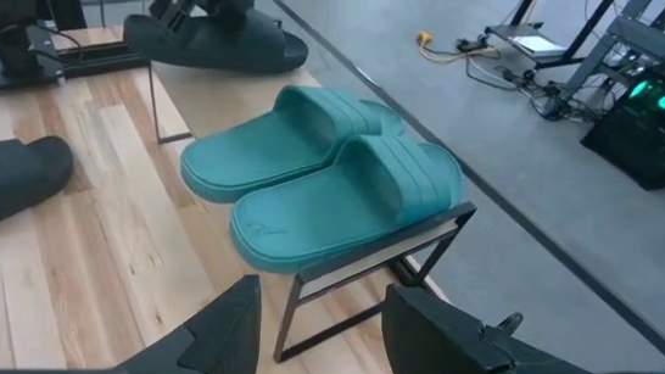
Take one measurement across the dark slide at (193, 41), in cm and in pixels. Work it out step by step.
Real size ≈ 23.6 cm
Endpoints: (126, 41), (303, 41)
Size in pixels = 303 − 126 = 177 px
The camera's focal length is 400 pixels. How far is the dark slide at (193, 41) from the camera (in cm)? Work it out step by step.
Distance from the camera = focal length × real size ÷ size in pixels = 400 × 23.6 ÷ 177 = 53.3 cm
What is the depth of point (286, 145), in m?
0.415
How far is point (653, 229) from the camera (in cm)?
193.6
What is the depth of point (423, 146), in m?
0.408
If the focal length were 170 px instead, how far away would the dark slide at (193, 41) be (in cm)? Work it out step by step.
Distance from the camera = focal length × real size ÷ size in pixels = 170 × 23.6 ÷ 177 = 22.7 cm
